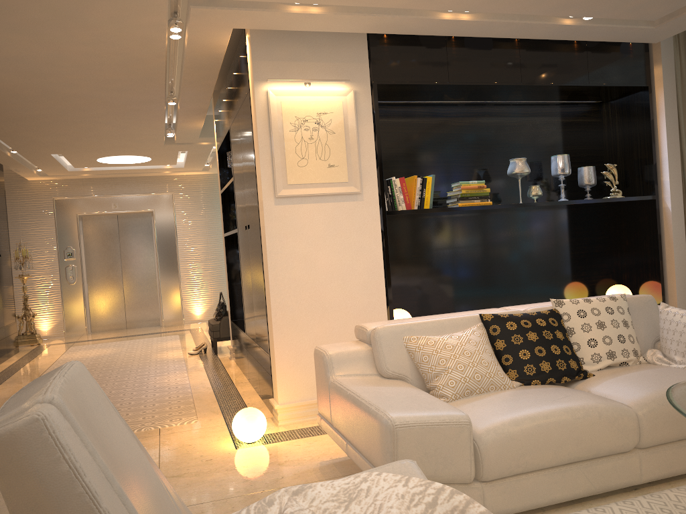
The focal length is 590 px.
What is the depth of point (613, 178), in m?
4.932
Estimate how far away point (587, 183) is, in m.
5.139
